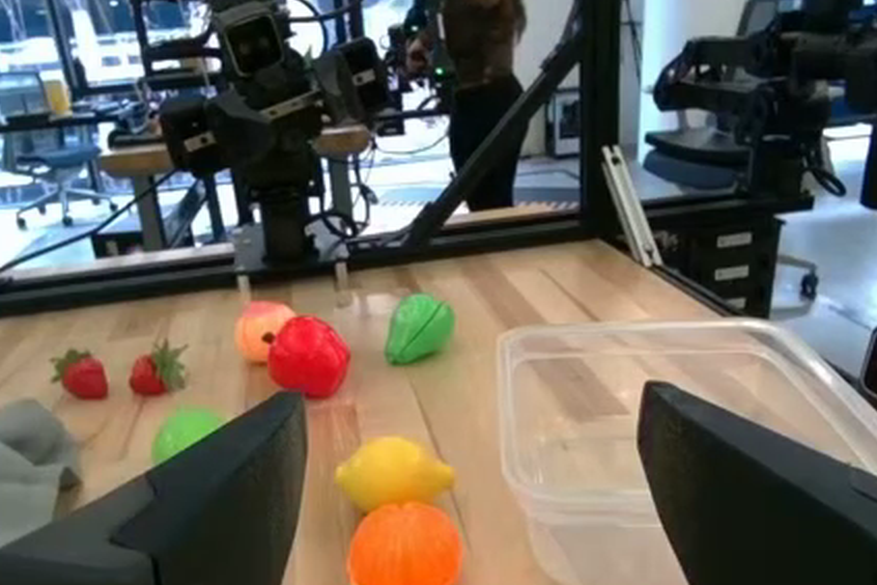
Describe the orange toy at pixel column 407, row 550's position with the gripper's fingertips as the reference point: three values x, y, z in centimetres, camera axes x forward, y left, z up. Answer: (18.4, 1.0, -9.1)
